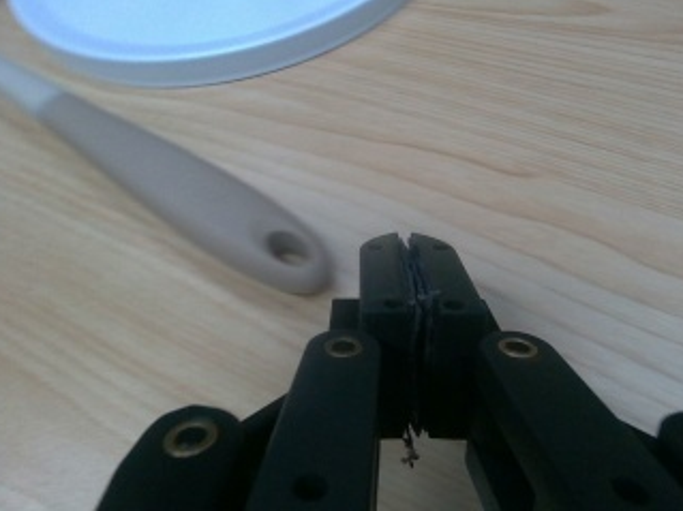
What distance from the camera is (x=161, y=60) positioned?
17.9cm

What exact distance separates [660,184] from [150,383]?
6.18 inches

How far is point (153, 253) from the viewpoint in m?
0.146

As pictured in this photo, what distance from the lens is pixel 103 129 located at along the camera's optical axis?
0.156 meters

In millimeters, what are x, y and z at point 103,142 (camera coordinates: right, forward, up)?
(-77, 153, 37)

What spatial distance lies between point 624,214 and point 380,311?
0.319 ft

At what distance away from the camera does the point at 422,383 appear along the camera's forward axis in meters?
0.079

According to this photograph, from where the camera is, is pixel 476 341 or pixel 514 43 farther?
pixel 514 43

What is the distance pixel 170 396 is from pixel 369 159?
93 millimetres

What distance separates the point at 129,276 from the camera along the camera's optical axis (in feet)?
0.466

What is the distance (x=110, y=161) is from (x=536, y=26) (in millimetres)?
165

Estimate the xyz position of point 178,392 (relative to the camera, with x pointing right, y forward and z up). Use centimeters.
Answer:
(-4.2, 12.2, -3.6)

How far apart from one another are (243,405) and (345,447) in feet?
0.235

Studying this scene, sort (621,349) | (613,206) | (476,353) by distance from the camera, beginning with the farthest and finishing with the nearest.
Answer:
(613,206), (621,349), (476,353)

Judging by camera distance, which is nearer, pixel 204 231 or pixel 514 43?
pixel 204 231

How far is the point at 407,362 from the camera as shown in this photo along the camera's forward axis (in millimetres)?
78

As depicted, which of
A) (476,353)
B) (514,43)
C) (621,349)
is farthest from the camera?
(514,43)

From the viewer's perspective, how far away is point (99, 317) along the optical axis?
13.6cm

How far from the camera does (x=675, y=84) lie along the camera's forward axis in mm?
156

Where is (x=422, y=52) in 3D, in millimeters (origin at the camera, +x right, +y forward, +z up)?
(32, 180, 79)

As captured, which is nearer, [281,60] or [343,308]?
[343,308]

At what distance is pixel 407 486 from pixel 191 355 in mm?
65

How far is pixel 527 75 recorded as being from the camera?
0.166 m
